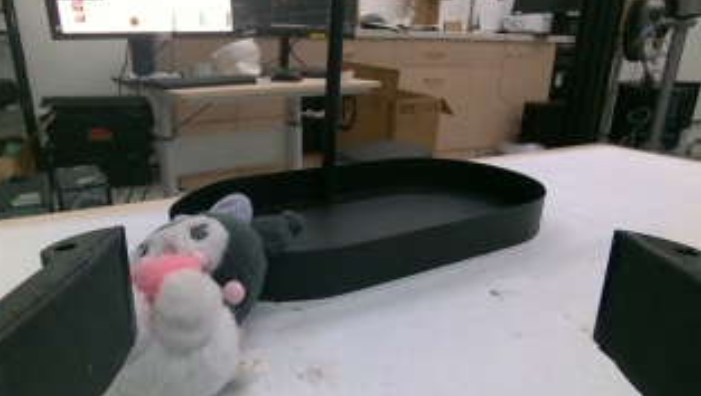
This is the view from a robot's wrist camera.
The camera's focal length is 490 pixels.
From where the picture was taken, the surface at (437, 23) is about 3.30 m away.
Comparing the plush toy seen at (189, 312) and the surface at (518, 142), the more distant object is the surface at (518, 142).
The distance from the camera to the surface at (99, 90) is 2.72 m.
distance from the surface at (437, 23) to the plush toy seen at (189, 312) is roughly 3.42 m
